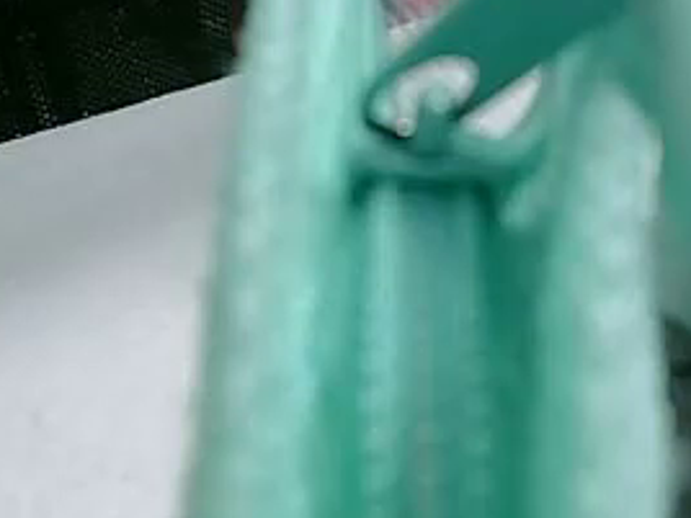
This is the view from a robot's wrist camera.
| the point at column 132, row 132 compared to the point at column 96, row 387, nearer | The point at column 96, row 387 |
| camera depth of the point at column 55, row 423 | 0.409 m |
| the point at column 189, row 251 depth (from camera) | 0.476 m |
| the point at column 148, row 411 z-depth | 0.407 m |
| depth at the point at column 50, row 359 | 0.435 m |
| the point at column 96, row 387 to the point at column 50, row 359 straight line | 0.027 m |
